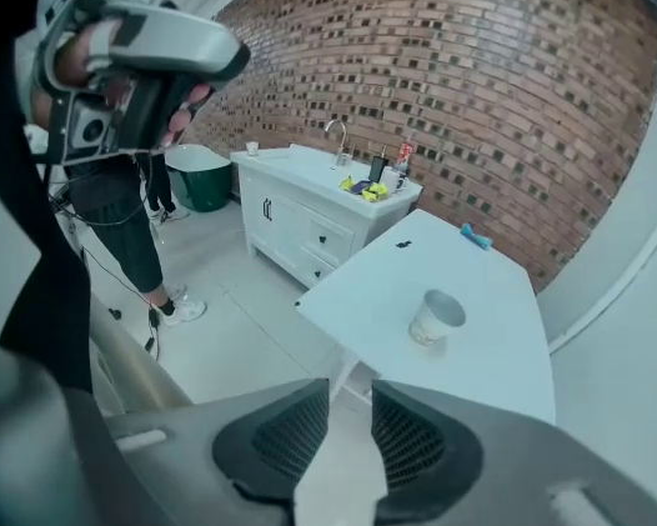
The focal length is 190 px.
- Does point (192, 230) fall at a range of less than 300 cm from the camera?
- yes
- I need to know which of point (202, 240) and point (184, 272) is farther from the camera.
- point (202, 240)
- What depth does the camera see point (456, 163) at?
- 75.1 cm
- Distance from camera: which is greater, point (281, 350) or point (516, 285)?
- point (281, 350)
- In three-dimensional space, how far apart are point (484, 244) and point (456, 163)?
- 42.7 cm
